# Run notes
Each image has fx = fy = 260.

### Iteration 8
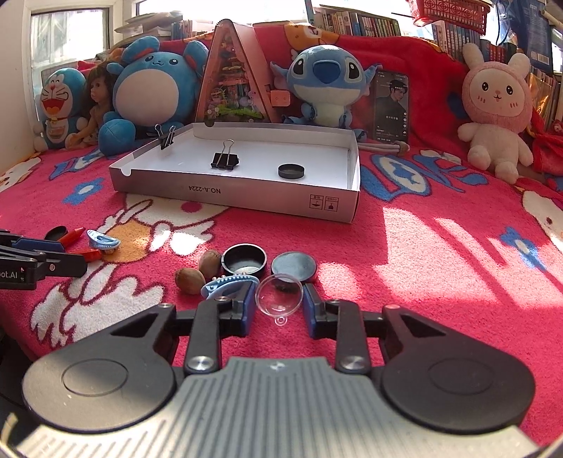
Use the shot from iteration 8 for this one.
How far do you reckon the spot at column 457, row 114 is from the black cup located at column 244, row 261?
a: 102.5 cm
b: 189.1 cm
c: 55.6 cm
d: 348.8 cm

c

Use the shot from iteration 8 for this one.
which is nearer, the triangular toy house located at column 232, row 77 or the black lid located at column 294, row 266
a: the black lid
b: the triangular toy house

a


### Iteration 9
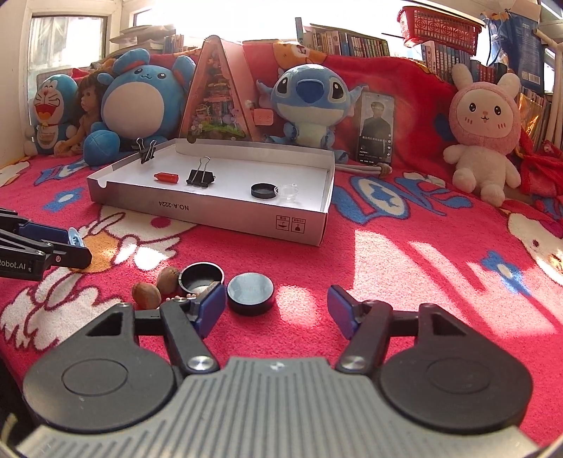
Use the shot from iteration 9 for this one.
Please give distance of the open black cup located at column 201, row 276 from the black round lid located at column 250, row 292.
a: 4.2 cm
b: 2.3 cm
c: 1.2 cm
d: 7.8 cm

a

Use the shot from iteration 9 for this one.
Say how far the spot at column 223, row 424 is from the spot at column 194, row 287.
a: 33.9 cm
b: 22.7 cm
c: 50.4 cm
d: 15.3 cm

d

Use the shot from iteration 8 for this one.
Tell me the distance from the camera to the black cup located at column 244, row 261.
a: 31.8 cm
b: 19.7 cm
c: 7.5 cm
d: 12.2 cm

b

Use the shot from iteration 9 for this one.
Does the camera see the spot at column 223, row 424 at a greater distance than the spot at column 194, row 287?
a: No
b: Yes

a

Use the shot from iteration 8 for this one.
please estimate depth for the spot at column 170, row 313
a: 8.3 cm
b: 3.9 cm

a

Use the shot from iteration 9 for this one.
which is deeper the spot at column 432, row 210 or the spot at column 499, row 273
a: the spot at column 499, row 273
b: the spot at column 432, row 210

b

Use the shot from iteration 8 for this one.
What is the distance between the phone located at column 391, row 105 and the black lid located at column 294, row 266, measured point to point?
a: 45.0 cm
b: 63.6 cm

a

